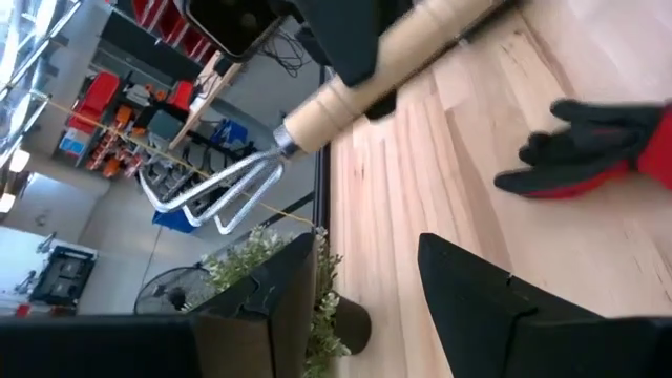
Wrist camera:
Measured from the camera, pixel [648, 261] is twenty-seven centimetres away.
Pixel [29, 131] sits four hundred four centimetres from the camera.
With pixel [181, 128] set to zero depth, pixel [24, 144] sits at one hundred fifty-six centimetres.
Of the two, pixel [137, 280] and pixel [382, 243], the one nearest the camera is pixel [382, 243].
